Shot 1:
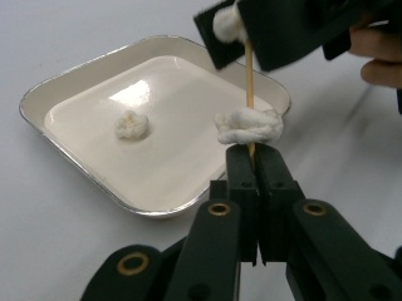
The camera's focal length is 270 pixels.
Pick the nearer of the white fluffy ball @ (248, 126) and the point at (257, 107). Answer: The white fluffy ball @ (248, 126)
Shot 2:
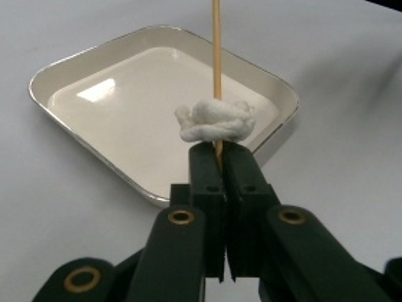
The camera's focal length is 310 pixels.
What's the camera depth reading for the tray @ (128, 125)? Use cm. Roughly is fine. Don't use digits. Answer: Twenty-one centimetres
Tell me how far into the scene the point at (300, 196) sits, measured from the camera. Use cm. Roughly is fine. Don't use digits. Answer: Nineteen centimetres
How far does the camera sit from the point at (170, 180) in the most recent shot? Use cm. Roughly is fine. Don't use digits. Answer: Eighteen centimetres
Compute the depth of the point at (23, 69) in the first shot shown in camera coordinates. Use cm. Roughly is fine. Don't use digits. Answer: Twenty-five centimetres
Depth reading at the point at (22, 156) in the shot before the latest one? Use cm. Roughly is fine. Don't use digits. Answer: Eighteen centimetres
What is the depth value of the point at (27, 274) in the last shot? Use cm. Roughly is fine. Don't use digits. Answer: Fourteen centimetres
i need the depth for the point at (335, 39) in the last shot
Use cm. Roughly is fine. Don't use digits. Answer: Thirty-six centimetres
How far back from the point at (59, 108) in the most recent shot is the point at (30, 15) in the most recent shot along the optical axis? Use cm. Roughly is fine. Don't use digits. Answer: Nine centimetres
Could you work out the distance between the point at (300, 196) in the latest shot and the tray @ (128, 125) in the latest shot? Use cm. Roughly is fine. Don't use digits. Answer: Twelve centimetres
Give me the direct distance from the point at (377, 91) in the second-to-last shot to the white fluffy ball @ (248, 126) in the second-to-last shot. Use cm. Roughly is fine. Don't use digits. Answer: Twenty-two centimetres
